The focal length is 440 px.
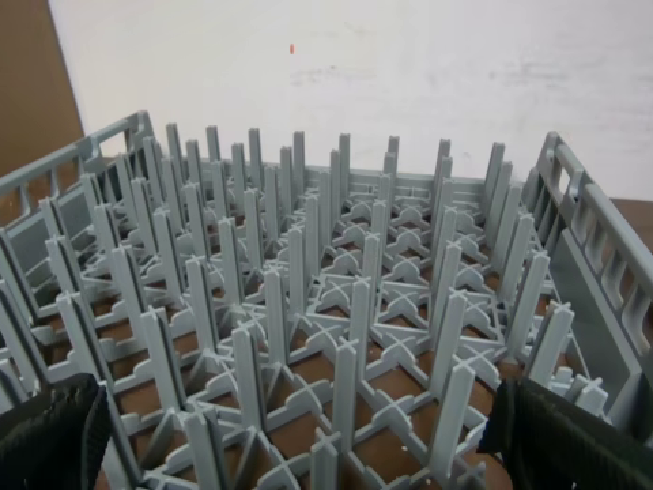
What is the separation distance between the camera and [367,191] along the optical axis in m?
0.54

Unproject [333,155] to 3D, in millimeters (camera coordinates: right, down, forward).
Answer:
(7, -95, 477)

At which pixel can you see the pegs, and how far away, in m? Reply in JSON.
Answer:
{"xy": [298, 272], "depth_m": 0.326}

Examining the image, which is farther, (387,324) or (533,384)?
(387,324)

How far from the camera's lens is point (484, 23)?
1.655 feet

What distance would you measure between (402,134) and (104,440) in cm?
54.1

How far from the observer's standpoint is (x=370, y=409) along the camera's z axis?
280 millimetres

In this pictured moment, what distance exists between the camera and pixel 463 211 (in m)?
0.48

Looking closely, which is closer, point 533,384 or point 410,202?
point 533,384

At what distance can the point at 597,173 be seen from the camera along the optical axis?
55.9cm

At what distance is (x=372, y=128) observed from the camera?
58.2 cm

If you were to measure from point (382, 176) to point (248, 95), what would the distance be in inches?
8.71

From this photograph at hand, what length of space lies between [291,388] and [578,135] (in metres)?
0.47

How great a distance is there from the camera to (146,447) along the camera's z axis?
0.826ft

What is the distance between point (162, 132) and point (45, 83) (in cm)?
16.9

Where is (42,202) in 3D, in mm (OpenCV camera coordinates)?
(-254, -38, 375)

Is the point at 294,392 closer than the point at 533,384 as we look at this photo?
No

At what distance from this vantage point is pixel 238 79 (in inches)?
22.98
